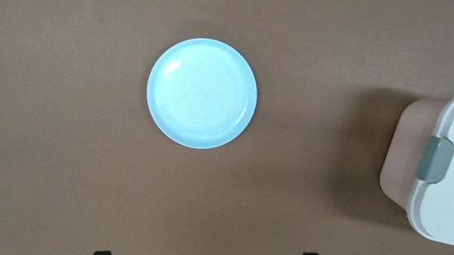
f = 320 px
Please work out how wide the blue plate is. ~7.4 inches
